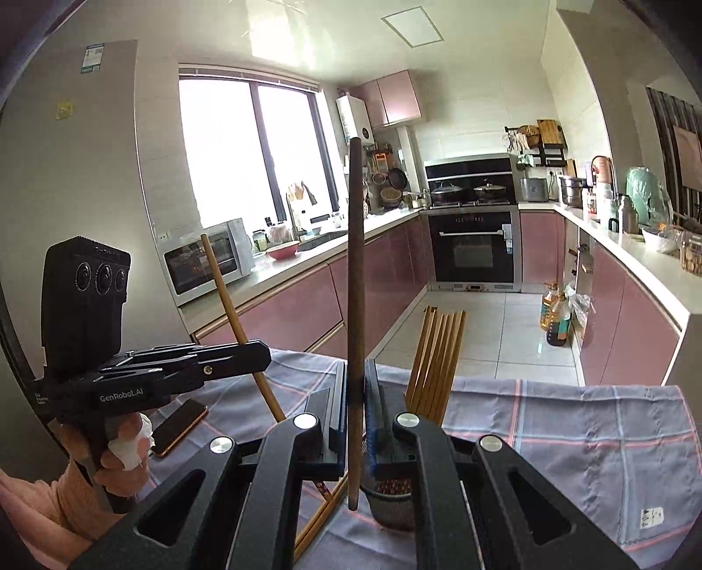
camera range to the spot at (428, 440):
7.1 cm
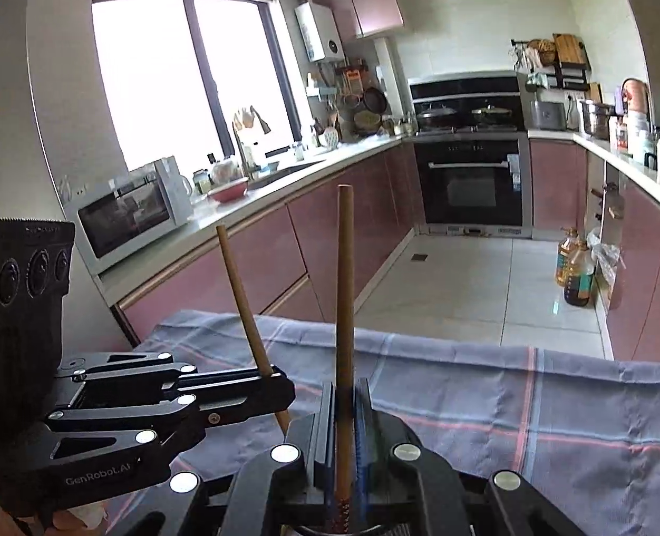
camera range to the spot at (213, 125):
170.5 cm
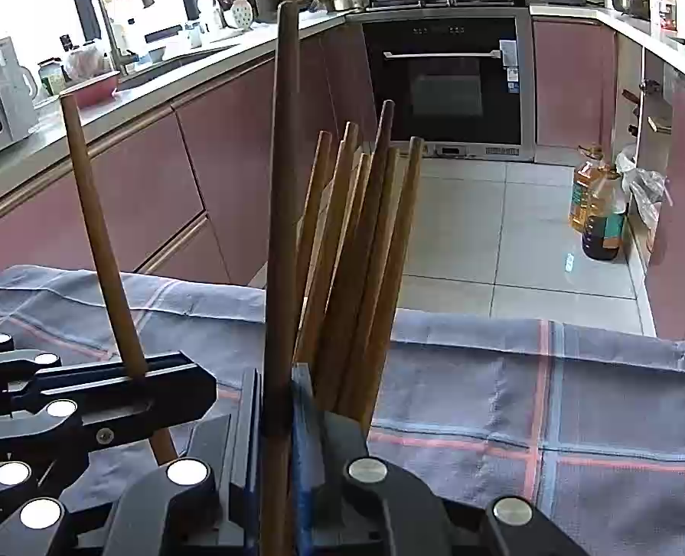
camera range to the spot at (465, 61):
203.9 cm
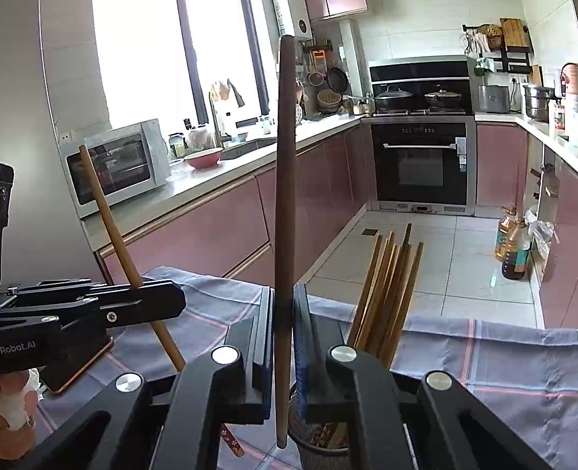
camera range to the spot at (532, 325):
109.2 cm
